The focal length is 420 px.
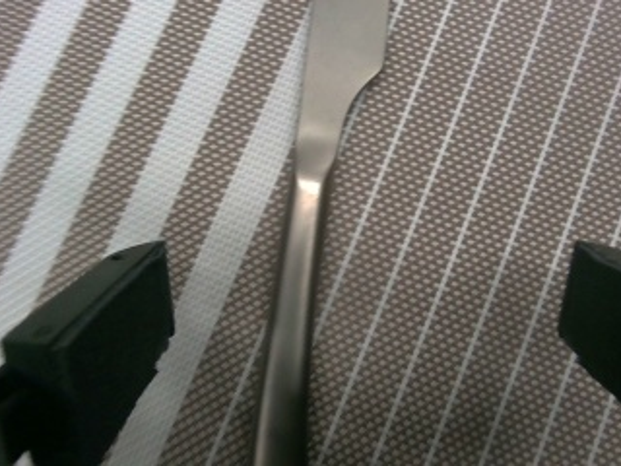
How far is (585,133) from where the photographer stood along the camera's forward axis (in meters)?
0.111

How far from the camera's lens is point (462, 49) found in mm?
114

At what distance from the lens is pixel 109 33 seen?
0.383ft

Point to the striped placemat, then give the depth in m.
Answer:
(495, 195), 0.110 m

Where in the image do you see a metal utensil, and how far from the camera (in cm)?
(303, 253), 10.8 cm

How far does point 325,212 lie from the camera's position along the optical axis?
0.108 metres

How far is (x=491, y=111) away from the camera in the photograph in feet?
0.367

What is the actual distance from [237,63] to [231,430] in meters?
0.097

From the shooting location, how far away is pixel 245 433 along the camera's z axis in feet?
0.352

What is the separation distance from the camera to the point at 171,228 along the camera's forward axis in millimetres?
112

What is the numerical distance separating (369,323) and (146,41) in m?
0.097

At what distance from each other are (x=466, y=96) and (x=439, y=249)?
42 mm

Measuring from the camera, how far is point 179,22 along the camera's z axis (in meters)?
0.117

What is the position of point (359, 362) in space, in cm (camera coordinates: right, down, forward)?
(1.3, 3.3, 10.8)

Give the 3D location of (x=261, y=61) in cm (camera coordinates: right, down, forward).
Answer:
(-1.3, -4.7, 11.5)

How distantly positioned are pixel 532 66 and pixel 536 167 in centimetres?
2.8
